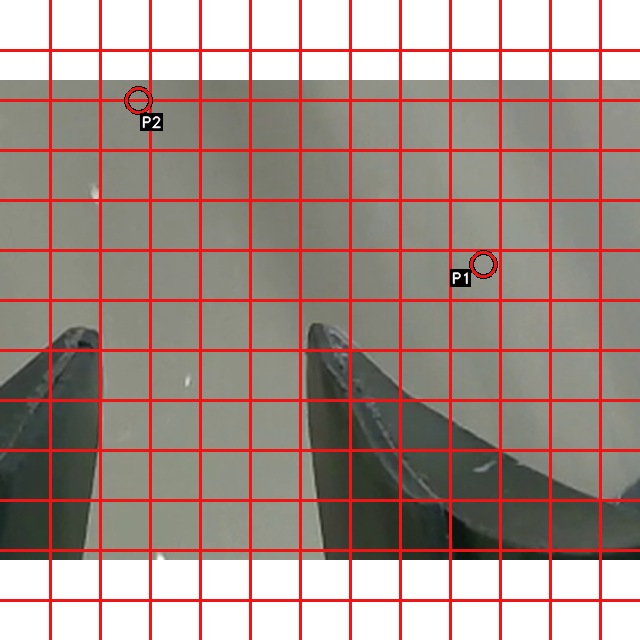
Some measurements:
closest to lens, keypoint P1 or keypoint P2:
keypoint P2
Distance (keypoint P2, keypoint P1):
24.7 centimeters
